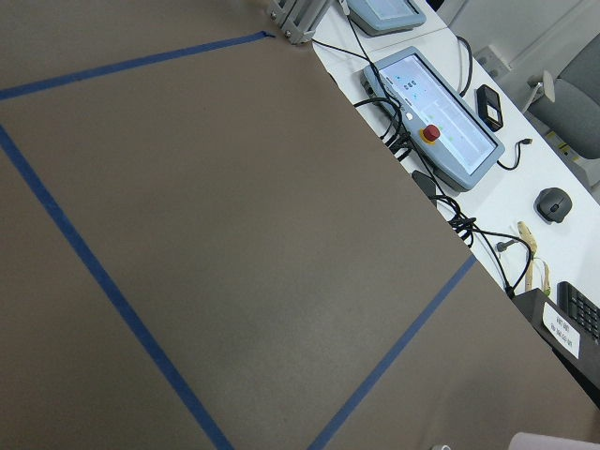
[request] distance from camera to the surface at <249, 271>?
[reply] The depth is 40.4 cm.
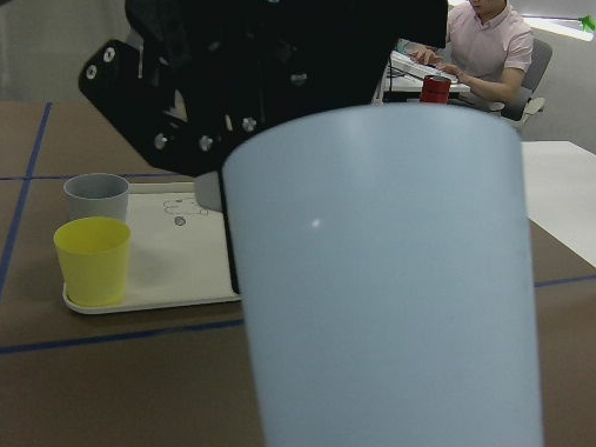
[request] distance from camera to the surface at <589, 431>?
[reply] The depth is 52.6 cm.
